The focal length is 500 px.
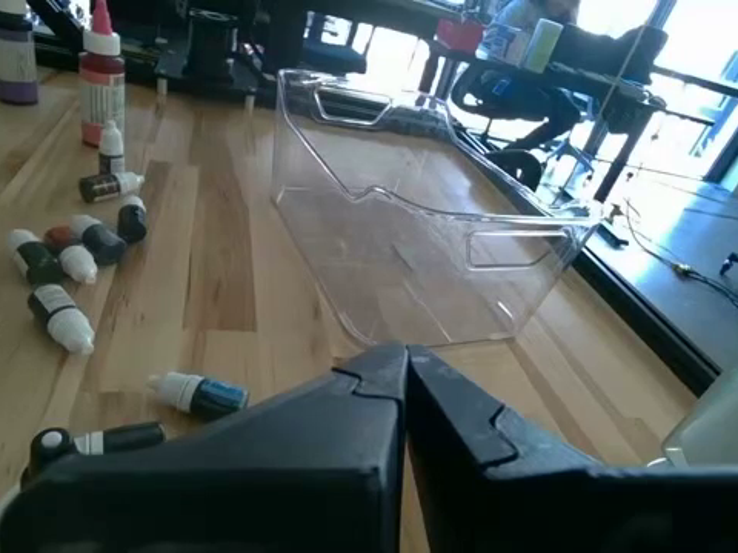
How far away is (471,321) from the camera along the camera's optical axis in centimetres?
34.0

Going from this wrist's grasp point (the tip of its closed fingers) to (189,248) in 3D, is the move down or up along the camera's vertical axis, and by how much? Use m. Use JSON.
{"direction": "up", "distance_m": 0.039}

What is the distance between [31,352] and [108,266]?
8.3 cm

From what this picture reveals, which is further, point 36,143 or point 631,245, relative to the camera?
point 631,245

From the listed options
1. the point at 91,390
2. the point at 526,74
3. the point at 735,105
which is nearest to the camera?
the point at 91,390

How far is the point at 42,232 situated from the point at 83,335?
0.12 m

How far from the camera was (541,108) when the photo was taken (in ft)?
9.46

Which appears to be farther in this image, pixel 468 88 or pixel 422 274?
pixel 468 88

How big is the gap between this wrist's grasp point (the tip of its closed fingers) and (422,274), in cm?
19.8

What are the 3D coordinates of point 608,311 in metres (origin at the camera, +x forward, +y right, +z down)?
(0.447, 0.214, 0.031)

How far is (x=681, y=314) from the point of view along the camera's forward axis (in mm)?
2312

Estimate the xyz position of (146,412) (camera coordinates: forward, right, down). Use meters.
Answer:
(0.233, -0.105, 0.064)

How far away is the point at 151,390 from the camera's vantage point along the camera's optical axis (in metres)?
0.24

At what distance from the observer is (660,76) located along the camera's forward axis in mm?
3812

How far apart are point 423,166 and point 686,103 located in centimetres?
431.8

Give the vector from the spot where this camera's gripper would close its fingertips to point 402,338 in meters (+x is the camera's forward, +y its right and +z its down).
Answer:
(0.223, 0.013, 0.023)

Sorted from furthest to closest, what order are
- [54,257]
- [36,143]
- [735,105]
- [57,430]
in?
[735,105], [36,143], [54,257], [57,430]

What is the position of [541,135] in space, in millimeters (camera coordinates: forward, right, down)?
(3152, 1095, -890)

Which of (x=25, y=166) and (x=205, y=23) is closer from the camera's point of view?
(x=25, y=166)

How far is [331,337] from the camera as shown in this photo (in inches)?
12.38

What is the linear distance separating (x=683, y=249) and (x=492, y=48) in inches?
69.02

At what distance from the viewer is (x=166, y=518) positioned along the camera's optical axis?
0.04 m

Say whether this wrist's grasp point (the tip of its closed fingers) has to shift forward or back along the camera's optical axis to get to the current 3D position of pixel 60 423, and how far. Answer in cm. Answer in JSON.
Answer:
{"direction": "forward", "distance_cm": 10.8}

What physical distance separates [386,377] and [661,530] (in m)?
0.05

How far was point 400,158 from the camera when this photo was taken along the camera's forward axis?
0.64 metres

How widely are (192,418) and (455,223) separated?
0.17 meters

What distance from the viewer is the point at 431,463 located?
0.08 meters
